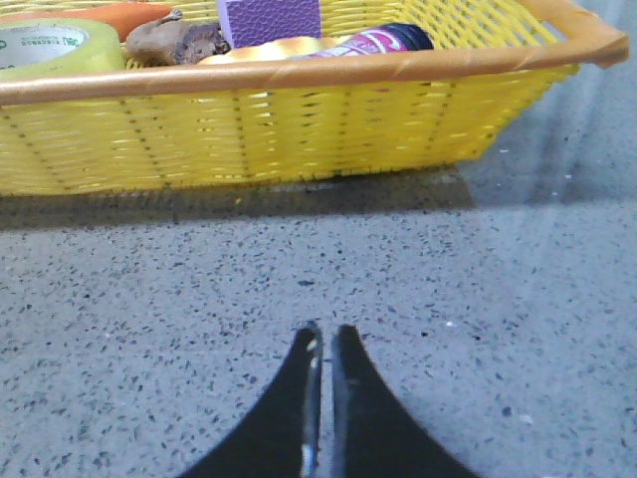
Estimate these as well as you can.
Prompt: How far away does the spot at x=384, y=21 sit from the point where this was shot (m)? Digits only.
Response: 0.413

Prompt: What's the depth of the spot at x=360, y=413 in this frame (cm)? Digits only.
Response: 7.8

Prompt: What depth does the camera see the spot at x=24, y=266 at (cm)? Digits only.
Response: 20.7

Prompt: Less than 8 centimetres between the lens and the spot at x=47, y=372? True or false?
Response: False.

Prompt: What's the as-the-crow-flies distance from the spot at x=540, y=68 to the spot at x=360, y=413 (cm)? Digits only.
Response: 15.0

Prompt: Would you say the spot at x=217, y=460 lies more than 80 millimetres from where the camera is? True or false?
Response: False.

